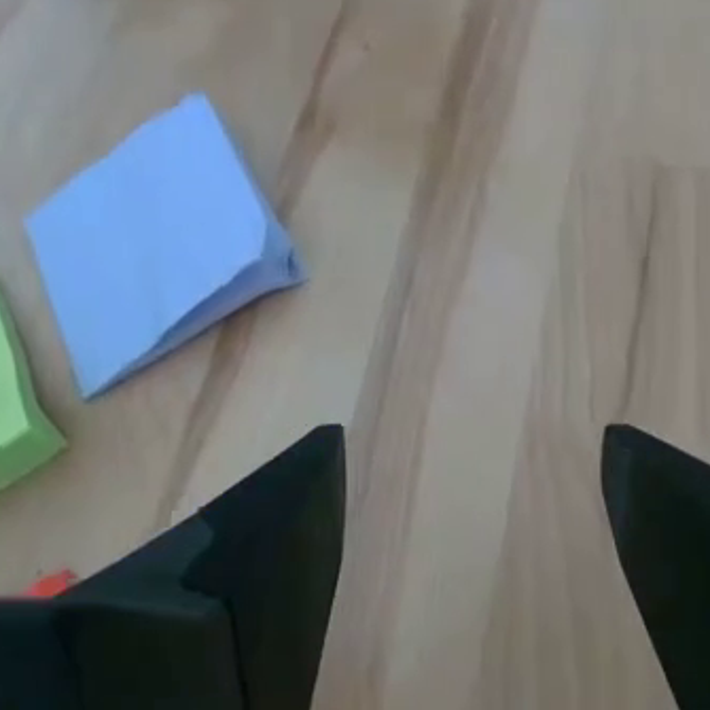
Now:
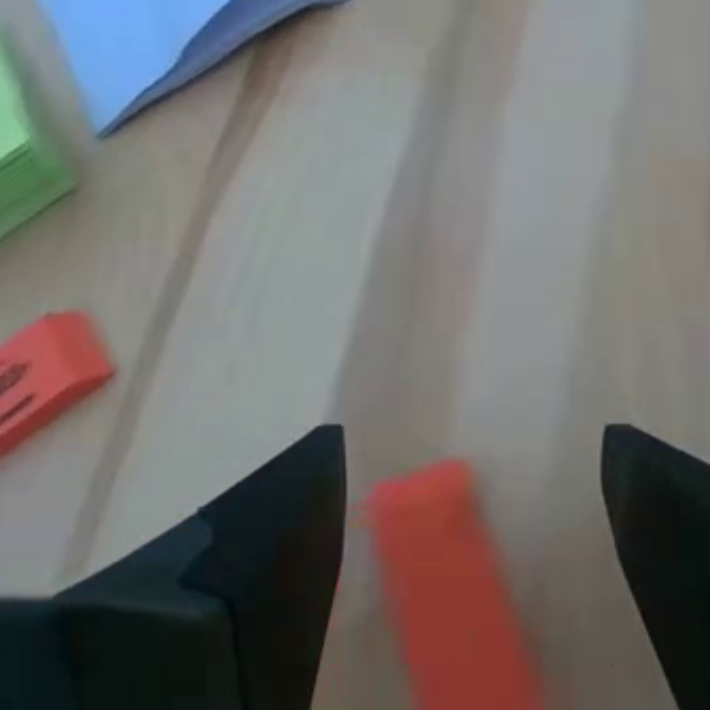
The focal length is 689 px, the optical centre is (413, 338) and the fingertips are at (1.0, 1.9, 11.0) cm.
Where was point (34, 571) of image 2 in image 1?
out of view
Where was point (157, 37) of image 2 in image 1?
[142, 316]
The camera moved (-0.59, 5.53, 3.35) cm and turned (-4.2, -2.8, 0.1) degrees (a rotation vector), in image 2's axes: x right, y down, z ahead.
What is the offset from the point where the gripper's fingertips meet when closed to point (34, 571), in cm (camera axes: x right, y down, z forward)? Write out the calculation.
Match in image 1: out of view, so can't triangulate
Estimated depth: about 14.1 cm
Right of the camera = (x - centre x) * depth / focal length = (34 - 413) * 14.1 / 689 = -7.8 cm
Down from the camera = (y - centre y) * depth / focal length = (571 - 338) * 14.1 / 689 = 4.8 cm
From the fingertips = (right, down, depth) - fingertips = (-7.8, 4.8, 14.1) - (1.0, 1.9, 11.0) = (-8.8, 2.9, 3.1) cm
Between the fingers? no
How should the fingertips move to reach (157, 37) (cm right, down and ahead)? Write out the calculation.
Match in image 1: (142, 316)
Lens distortion: small
Corrected for the turn = (142, 316) rotated by (4.2, 2.8, -0.1) degrees = (179, 267)
Disparity in y = 267 - 37 = 230 px
Pixels from centre = 267 - 338 = -71 px
Depth = (focal length * move down - pixels from centre * move ahead) / disparity = (689 * 5.53 - (-71) * 3.35) / 230 = (3810.17 - (-237.85)) / 230 = 4048.02 / 230 = 17.6 cm
Right of the camera = (x - centre x) * depth / focal length = (157 - 413) * 17.6 / 689 = -6.5 cm
Down from the camera = (y - centre y) * depth / focal length = (37 - 338) * 17.6 / 689 = -7.7 cm
From the fingertips = (right, down, depth) - fingertips = (-6.5, -7.7, 17.6) - (1.0, 1.9, 11.0) = (-7.5, -9.6, 6.6) cm
Between the fingers? no
